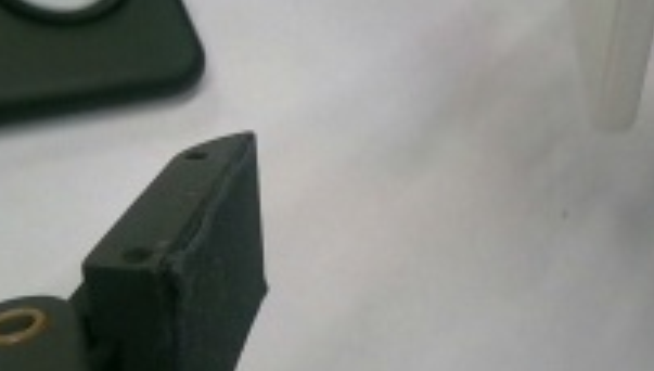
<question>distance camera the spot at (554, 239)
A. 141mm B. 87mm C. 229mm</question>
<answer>C</answer>
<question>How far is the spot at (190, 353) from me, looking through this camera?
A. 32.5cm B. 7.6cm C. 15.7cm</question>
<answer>B</answer>
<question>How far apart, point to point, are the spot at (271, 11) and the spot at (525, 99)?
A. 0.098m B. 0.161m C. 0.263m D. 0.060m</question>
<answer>A</answer>
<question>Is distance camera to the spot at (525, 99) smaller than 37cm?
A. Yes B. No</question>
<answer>A</answer>
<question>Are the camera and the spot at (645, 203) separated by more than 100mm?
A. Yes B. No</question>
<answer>A</answer>
